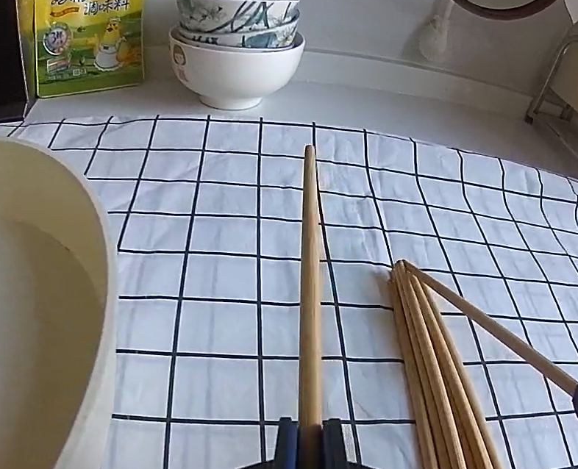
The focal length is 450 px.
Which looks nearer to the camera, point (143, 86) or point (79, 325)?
point (79, 325)

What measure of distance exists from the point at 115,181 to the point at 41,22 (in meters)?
0.253

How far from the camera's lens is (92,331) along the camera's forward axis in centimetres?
20.6

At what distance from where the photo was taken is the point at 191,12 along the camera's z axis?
36.4 centimetres

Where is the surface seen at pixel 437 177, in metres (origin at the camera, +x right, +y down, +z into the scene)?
(0.134, -0.056, 0.397)

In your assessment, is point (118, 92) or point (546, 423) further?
point (118, 92)

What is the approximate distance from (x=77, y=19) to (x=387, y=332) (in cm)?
44.7

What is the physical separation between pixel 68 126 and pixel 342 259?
27.7 cm

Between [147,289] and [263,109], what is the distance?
0.264m

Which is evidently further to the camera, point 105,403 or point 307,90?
point 307,90

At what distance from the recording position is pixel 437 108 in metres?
0.550

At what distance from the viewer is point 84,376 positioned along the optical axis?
0.187m

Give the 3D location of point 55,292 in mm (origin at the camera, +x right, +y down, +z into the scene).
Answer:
(-127, 26, 220)

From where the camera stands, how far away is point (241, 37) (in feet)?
1.226

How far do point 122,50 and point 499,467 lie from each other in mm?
510

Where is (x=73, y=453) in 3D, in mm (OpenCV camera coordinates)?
(-65, 61, 110)

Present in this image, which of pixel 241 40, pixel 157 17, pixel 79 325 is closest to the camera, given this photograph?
pixel 79 325

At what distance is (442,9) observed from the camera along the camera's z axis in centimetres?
49.4

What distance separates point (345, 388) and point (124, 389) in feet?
0.384

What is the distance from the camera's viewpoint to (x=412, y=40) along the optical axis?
527mm

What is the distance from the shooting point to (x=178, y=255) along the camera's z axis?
28.6 centimetres

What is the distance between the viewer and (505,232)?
36.5 centimetres

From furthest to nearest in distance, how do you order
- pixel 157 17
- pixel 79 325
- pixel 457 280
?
pixel 157 17 → pixel 457 280 → pixel 79 325
